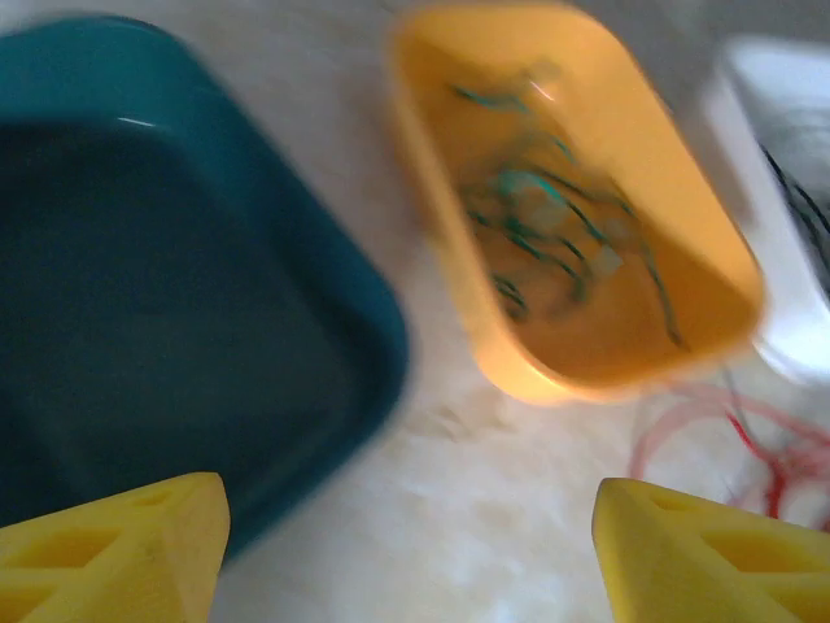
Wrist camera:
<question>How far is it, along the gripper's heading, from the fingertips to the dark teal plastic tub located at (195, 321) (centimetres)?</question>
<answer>Approximately 16.0 cm.</answer>
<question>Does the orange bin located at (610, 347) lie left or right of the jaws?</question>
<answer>Easy: right.</answer>
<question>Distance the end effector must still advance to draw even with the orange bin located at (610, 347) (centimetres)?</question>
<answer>The orange bin located at (610, 347) is 19.8 cm ahead.</answer>
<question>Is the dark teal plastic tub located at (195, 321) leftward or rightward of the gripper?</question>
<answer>Left, I think.</answer>
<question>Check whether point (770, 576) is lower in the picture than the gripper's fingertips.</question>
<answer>Yes.</answer>
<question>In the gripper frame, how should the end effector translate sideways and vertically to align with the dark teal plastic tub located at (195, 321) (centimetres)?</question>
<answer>The in-plane displacement from the gripper axis to the dark teal plastic tub located at (195, 321) amounts to 10.9 cm left and 4.3 cm down.</answer>
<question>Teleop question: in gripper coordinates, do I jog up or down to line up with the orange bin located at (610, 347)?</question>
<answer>To aim directly at the orange bin located at (610, 347), the end effector must shift, in its own frame, down.</answer>
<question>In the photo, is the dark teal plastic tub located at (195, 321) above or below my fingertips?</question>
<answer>The dark teal plastic tub located at (195, 321) appears above the fingertips in the photo.</answer>
